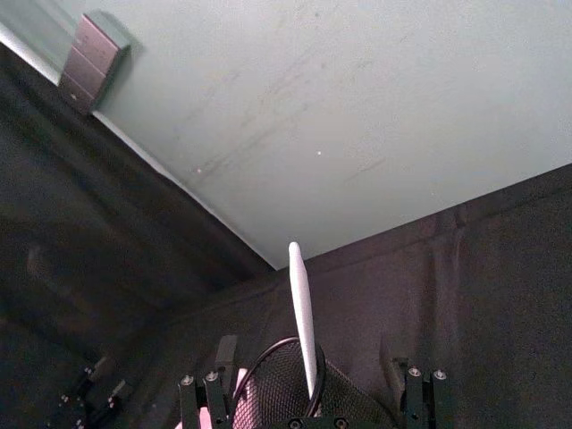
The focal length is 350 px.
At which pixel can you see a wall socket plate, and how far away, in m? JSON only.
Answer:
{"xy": [94, 58], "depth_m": 0.766}

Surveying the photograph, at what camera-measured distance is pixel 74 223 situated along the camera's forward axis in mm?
902

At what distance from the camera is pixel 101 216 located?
3.055 ft

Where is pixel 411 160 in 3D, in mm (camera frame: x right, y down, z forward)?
(261, -114, 725)

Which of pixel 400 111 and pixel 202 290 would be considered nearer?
pixel 400 111

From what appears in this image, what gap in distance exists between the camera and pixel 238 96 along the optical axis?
2.487 ft

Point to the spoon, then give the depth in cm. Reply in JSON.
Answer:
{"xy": [304, 332], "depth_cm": 21.0}

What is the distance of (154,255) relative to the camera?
0.993m

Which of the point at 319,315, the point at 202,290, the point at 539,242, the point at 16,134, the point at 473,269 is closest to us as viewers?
the point at 539,242

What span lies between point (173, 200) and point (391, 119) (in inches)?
24.43

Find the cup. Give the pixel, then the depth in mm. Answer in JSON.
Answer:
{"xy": [286, 389], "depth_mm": 280}

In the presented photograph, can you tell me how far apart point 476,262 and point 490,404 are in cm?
12.8

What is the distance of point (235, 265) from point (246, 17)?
0.679 meters

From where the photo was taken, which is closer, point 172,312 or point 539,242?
point 539,242

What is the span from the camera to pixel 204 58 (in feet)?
2.372

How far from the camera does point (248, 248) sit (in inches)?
41.98

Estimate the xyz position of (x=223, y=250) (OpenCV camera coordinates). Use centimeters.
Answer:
(-18.3, 10.5, 105.0)

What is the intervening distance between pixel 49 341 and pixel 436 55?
1035 millimetres

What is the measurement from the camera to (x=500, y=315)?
283 millimetres

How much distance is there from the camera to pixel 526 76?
56.1 centimetres
